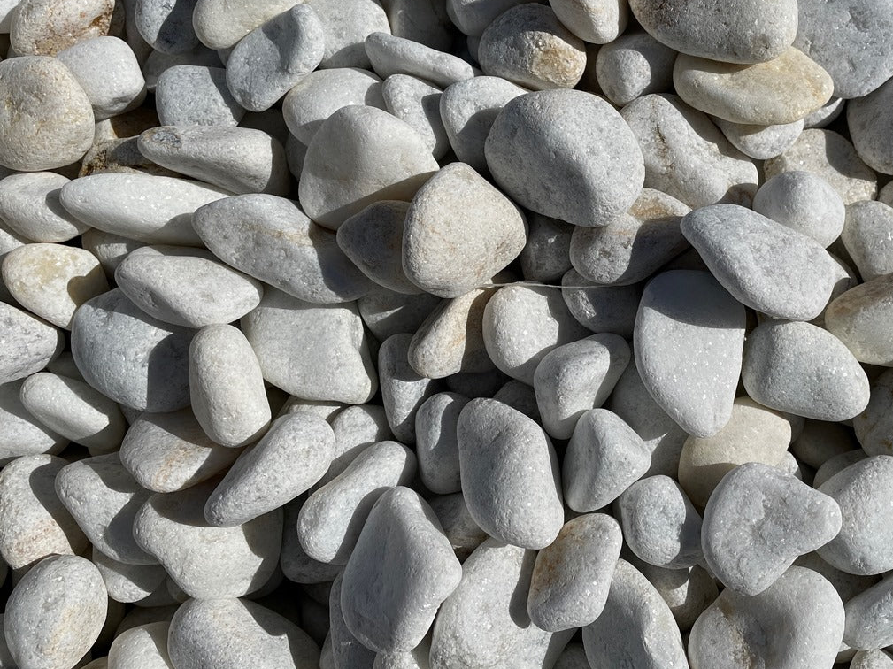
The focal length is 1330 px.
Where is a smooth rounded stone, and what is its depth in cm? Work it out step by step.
Position in the image: (279, 247)
Endpoints: (199, 208), (369, 289)
Apparent span = sqrt((369 - 199)**2 + (289 - 208)**2) = 188 px
Actual span ~ 5.9 cm
Depth = focal length * actual span / apparent span = 1330 * 5.9 / 188 = 41.7 cm
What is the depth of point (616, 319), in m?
0.41
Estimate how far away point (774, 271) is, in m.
0.38
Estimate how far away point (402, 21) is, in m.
0.46
